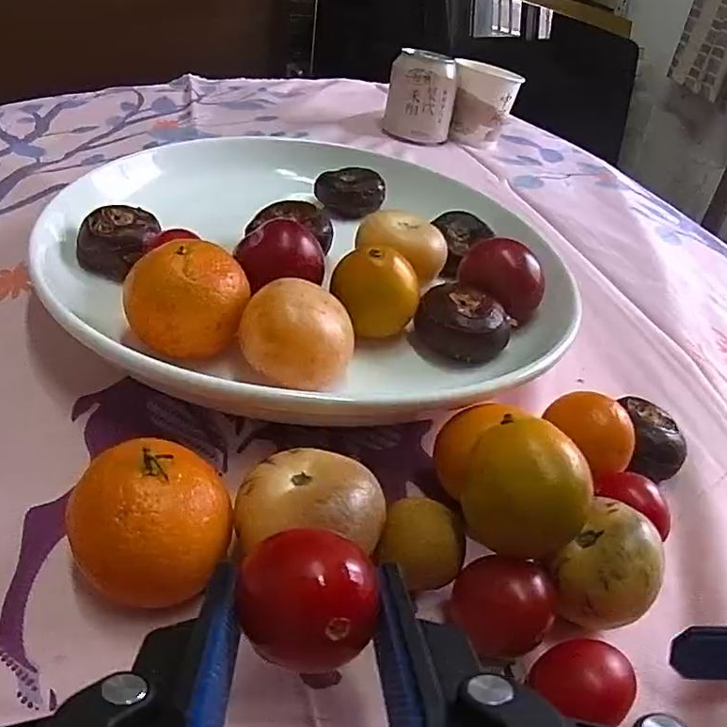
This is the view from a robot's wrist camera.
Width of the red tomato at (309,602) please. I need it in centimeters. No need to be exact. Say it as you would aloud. Three centimetres.
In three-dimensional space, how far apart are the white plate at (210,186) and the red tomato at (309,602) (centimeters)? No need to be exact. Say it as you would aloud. Twenty-nine centimetres.
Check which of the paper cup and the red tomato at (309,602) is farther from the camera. The paper cup.
